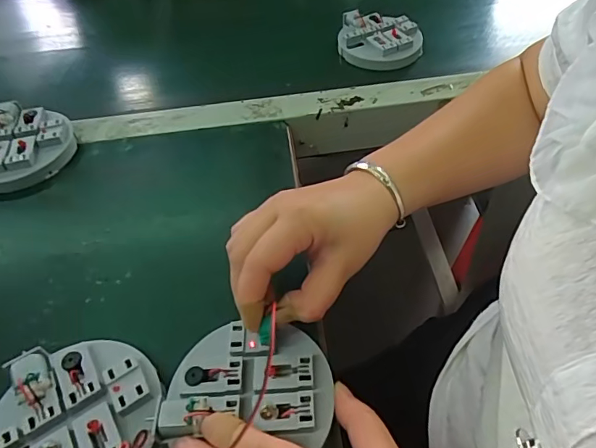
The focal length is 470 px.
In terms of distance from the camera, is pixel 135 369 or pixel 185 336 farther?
pixel 185 336

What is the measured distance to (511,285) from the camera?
253 millimetres

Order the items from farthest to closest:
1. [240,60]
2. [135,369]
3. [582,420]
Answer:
[240,60] > [135,369] > [582,420]

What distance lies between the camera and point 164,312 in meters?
0.370

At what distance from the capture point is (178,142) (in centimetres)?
47.6

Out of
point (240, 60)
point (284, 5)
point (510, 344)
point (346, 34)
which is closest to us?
point (510, 344)

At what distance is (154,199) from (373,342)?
741 millimetres

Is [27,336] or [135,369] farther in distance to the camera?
[27,336]

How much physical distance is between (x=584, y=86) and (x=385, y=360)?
0.392m

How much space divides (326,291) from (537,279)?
0.127 meters

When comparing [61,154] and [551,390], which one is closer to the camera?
[551,390]

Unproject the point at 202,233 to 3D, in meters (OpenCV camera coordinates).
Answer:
(-0.080, 0.006, 0.410)

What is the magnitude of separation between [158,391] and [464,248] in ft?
3.110

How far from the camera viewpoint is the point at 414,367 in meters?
0.521

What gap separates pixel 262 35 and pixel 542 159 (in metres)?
0.775

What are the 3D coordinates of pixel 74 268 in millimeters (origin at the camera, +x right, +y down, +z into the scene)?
(-176, 33, 394)

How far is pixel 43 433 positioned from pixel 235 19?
2.554 ft

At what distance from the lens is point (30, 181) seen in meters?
0.455

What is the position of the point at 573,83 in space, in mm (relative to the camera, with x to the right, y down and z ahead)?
(140, -71, 226)

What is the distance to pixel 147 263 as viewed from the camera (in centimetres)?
39.4

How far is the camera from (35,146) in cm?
46.5

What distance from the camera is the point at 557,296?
0.728ft

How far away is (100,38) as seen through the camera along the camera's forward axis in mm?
908
